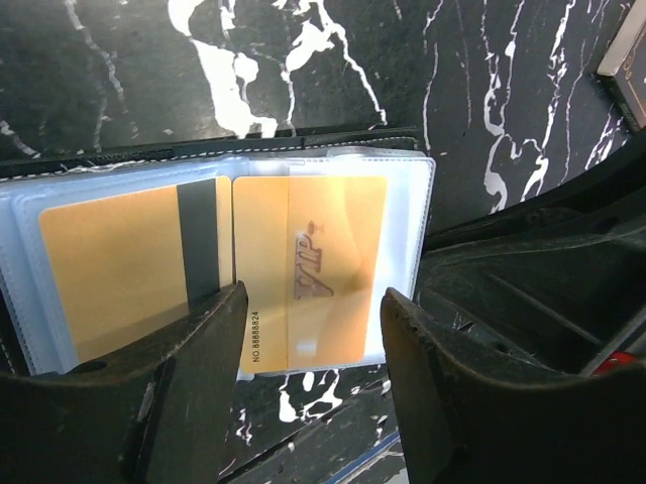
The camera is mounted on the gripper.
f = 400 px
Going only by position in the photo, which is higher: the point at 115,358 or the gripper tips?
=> The gripper tips.
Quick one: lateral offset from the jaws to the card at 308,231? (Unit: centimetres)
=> 0.1 centimeters to the left.
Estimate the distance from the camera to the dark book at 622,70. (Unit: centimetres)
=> Approximately 23.2 centimeters.
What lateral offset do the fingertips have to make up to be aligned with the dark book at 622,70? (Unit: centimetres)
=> 18.2 centimeters to the right.
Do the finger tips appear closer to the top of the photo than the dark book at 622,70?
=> No.
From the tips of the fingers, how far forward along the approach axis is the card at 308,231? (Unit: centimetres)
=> Approximately 1.4 centimeters.
